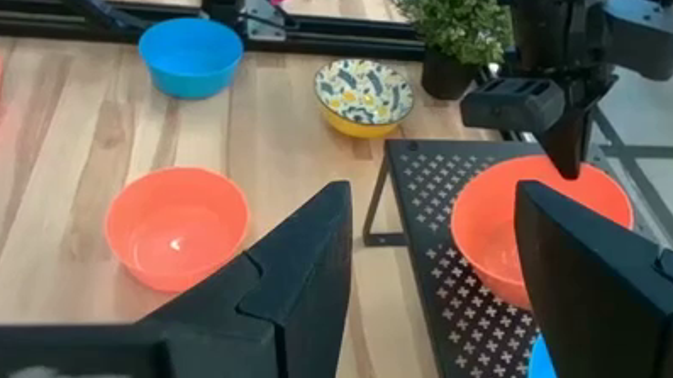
Prompt: Gripper needs to go left or right to reach the orange bowl at (485, 233)?
Response: right

Prompt: Along the line the hand is pointing, how far ahead of the fingertips does the orange bowl at (485, 233) lie? Roughly is fine.
Response: roughly 238 mm

Prompt: tell me up or down in the wrist image to point at the orange bowl at (485, 233)
Response: down

